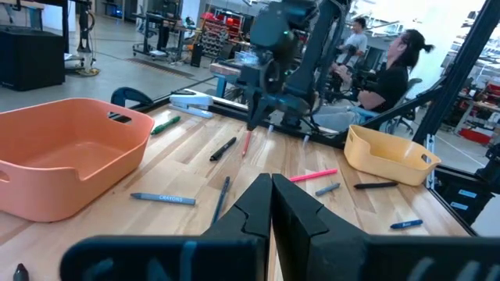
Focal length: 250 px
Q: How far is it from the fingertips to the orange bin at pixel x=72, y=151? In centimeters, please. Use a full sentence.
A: Measured at the fingertips, my distance to the orange bin at pixel x=72, y=151 is 41.5 cm.
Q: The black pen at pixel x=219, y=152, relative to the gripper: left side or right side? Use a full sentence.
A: For alignment with the black pen at pixel x=219, y=152, the direction of travel is left.
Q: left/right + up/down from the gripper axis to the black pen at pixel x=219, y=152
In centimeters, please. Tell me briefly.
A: You'd move 7.7 cm left and 14.3 cm down.
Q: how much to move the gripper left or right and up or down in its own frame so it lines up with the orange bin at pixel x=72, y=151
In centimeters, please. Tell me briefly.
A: Move the gripper 29.8 cm left and 9.4 cm down.
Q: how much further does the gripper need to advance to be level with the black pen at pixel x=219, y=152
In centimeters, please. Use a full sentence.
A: Counting only the direction the gripper points, the black pen at pixel x=219, y=152 is ahead of the jaw tips by 39.0 cm.
